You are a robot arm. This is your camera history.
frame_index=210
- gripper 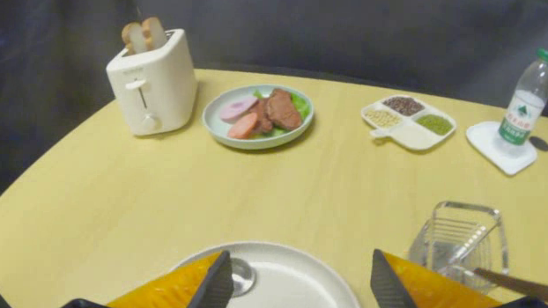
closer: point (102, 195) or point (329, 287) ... point (329, 287)
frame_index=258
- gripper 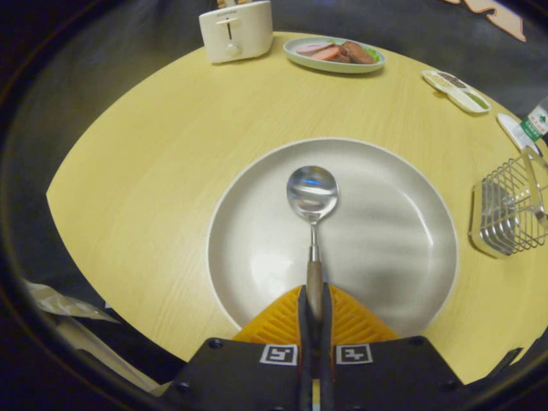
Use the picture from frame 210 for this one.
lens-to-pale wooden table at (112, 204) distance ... 406 mm
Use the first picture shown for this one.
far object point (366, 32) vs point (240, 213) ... point (366, 32)
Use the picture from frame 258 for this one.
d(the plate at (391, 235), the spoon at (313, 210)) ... 80 mm
